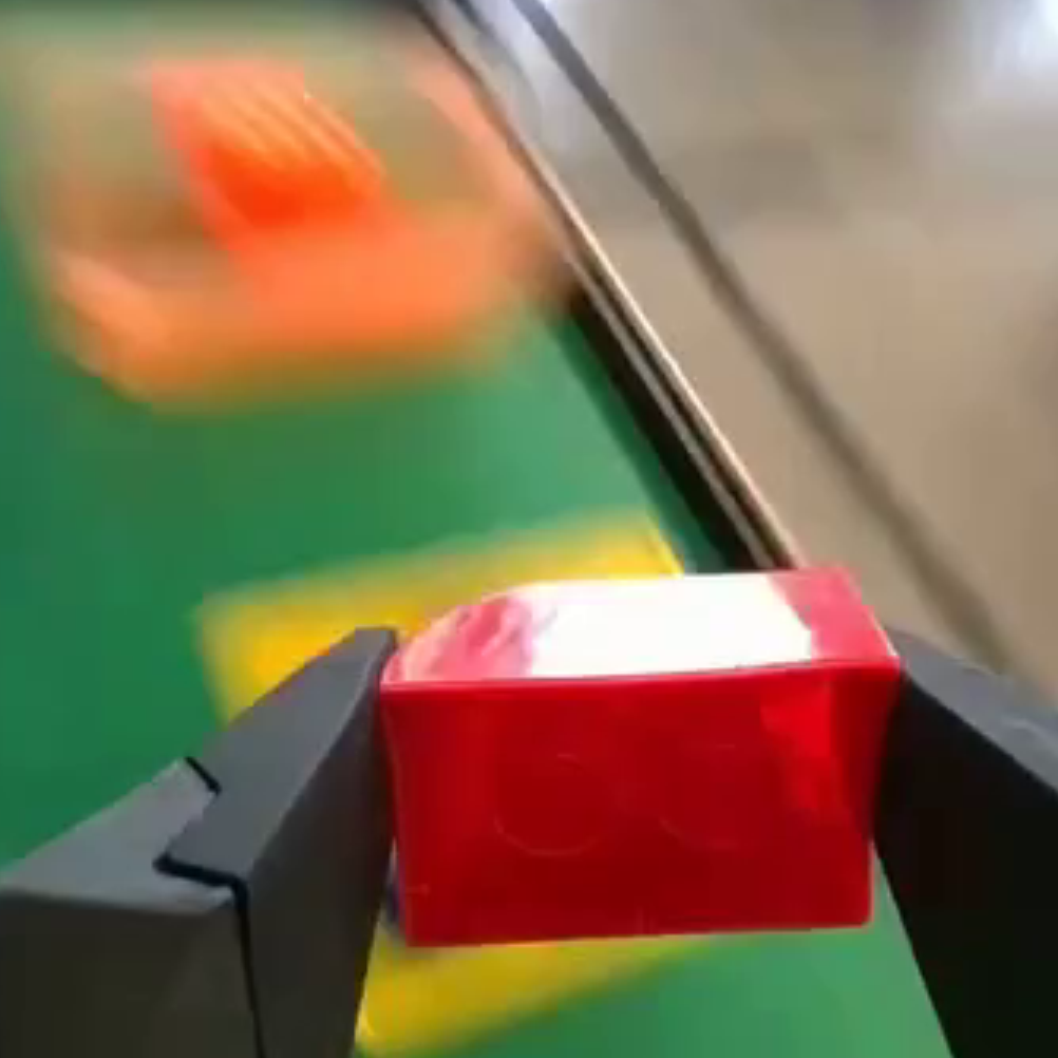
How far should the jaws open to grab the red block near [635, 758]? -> That'd be about 1.8 in.
